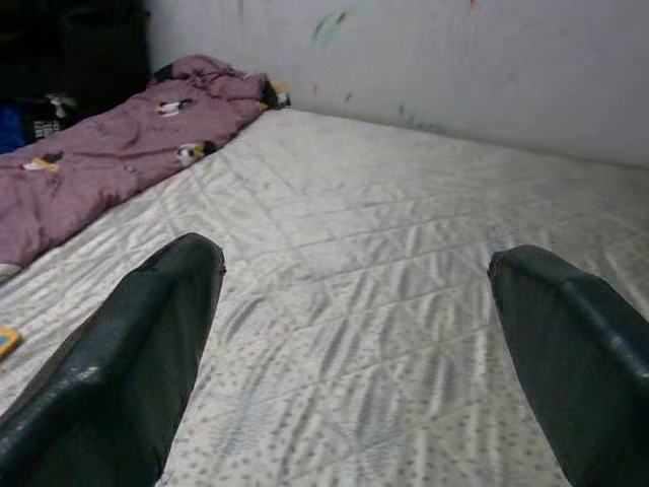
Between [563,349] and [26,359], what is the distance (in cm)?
64.6

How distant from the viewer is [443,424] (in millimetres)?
490

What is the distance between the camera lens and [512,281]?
0.304 ft

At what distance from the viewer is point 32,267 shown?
68.7 cm

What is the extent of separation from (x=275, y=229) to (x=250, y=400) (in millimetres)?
380

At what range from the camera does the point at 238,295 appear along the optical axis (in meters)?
0.652

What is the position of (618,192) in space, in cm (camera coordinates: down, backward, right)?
(-12.3, -104.2, 74.9)

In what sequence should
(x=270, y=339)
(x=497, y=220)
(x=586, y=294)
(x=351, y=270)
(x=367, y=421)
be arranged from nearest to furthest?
1. (x=586, y=294)
2. (x=367, y=421)
3. (x=270, y=339)
4. (x=351, y=270)
5. (x=497, y=220)

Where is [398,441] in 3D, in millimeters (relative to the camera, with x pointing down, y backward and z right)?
(230, -470, 85)

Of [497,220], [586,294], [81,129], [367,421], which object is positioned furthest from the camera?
[81,129]

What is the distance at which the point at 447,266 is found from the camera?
0.748 meters

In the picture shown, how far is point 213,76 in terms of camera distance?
1.404m

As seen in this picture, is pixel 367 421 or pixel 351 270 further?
pixel 351 270

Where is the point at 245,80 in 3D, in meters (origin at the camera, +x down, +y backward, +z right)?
(-0.536, -1.382, -0.259)

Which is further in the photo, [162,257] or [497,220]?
[497,220]

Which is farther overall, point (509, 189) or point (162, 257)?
point (509, 189)

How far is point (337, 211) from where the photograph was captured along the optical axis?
0.883 metres

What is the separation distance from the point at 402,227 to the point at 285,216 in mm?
241

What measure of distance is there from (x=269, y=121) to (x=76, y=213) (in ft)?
2.285

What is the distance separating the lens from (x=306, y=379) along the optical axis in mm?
530

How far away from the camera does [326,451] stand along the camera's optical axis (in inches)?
17.88

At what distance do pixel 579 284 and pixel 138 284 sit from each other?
0.254 feet

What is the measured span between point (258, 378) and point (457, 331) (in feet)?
0.994
